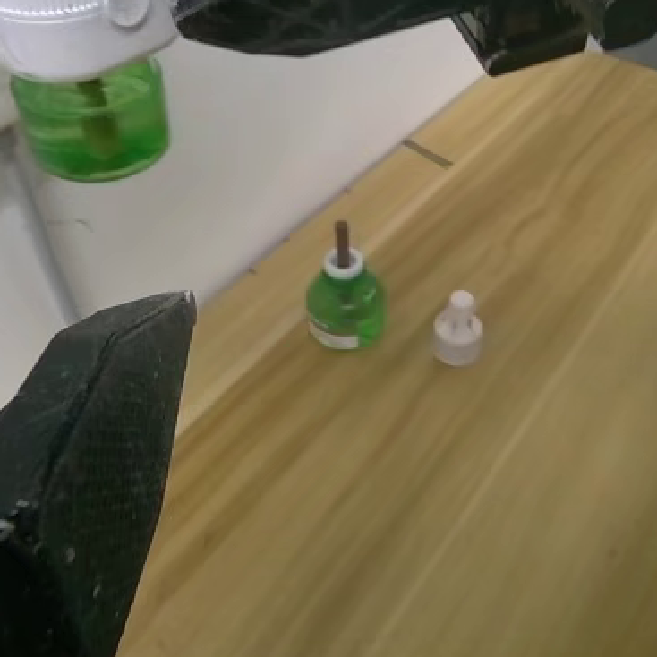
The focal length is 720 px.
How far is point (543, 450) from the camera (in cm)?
34.8
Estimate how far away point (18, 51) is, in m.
0.172
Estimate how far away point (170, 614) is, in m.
0.294
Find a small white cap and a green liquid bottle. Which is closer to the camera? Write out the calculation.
Small white cap: at (457, 333), depth ≈ 38.3 cm
Green liquid bottle: at (90, 126), depth ≈ 20.1 cm
Compare the depths: 20.1 < 38.3
Closer to the camera: green liquid bottle
